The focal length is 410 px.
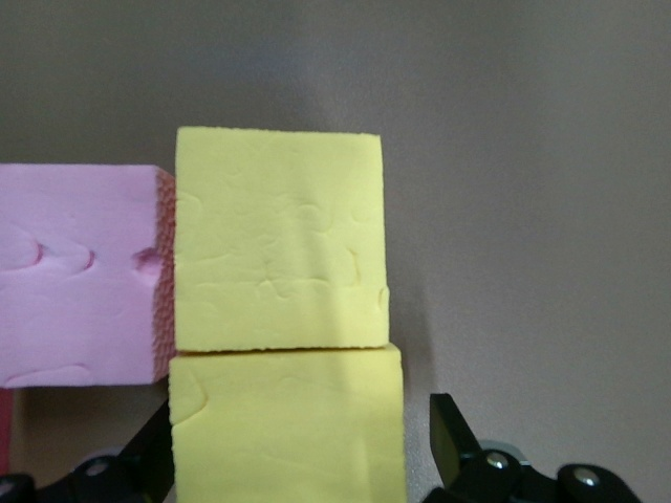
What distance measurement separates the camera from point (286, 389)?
0.110 meters

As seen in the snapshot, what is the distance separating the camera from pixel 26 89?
16.7 cm

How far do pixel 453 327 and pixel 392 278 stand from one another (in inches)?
1.34

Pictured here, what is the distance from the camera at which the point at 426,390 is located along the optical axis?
172 millimetres

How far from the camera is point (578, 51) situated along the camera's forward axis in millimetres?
187

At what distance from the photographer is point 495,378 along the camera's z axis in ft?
0.573

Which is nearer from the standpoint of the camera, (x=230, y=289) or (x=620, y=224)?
(x=230, y=289)

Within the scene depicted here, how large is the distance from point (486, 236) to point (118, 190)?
14.3 centimetres

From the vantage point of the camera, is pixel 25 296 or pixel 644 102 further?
pixel 644 102

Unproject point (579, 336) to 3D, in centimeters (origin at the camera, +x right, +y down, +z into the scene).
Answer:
(10.7, 3.7, 17.9)

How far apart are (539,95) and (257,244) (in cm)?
15.3

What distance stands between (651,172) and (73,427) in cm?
27.3

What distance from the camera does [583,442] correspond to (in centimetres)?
17.6

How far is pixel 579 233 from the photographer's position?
18.2cm

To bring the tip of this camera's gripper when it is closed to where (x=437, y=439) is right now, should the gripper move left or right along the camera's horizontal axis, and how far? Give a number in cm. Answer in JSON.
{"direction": "right", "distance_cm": 4.4}

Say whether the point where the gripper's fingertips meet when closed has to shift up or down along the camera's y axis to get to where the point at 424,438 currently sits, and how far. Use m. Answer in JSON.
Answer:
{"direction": "down", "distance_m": 0.018}

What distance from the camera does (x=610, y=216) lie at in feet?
0.602

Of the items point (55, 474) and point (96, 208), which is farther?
point (55, 474)

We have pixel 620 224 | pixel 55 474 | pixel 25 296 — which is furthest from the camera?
pixel 620 224

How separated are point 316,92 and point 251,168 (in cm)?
8.1

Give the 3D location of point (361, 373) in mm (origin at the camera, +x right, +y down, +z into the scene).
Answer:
(6, 33, 112)

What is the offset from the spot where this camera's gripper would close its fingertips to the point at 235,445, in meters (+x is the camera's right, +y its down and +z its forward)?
(-0.017, -0.008, -0.056)

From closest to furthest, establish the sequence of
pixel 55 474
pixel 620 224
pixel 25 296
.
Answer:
1. pixel 25 296
2. pixel 55 474
3. pixel 620 224

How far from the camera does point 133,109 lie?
17.0cm

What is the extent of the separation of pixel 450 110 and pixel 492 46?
1.46 inches

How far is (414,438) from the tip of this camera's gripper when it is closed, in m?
0.047

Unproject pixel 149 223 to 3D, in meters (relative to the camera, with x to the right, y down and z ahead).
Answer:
(-0.051, -0.008, 0.110)
